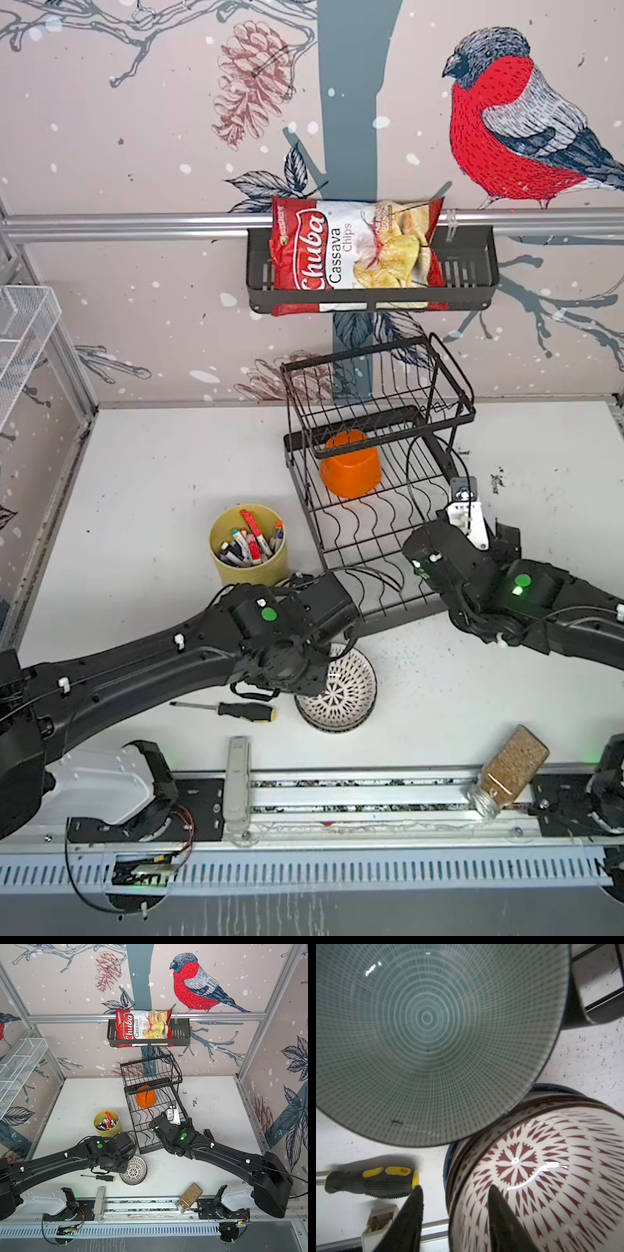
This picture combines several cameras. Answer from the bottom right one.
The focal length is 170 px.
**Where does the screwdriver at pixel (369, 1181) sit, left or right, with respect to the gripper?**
Left.

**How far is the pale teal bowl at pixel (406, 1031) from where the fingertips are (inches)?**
About 3.6 in.

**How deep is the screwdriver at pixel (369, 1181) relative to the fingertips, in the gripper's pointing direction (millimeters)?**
About 44 mm.

